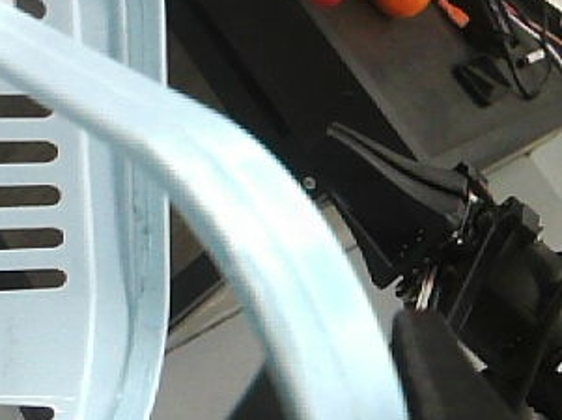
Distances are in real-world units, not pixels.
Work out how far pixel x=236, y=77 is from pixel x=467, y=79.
That's roughly 0.436 metres.
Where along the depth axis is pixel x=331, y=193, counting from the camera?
Somewhere near 0.457 metres.
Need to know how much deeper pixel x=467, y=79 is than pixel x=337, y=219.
Roughly 0.622 metres farther from the camera.
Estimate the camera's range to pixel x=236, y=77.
0.991 metres.
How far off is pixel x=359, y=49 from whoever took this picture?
1.106 metres or so.
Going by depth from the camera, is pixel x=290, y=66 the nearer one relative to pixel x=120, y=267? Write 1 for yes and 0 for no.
0
